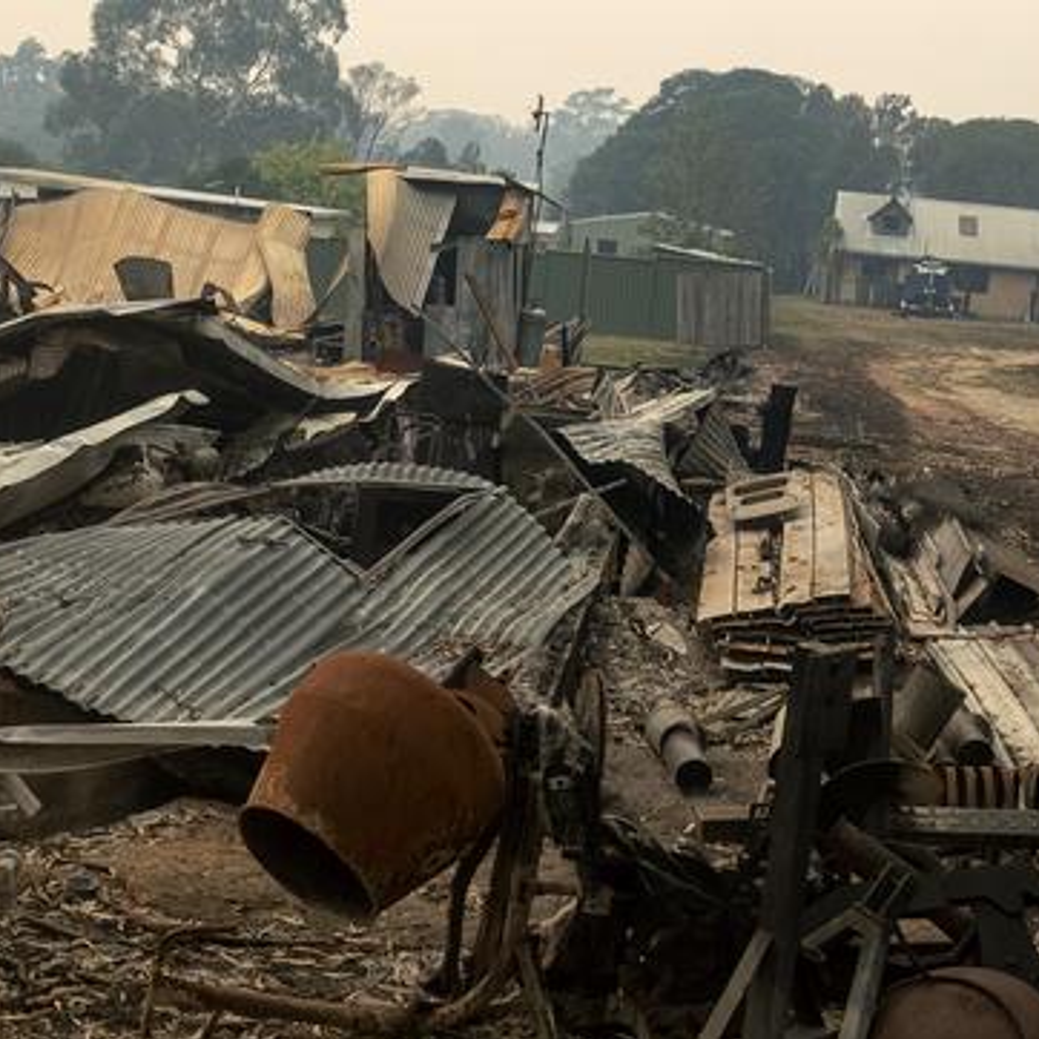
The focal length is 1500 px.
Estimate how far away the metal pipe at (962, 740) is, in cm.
802.3
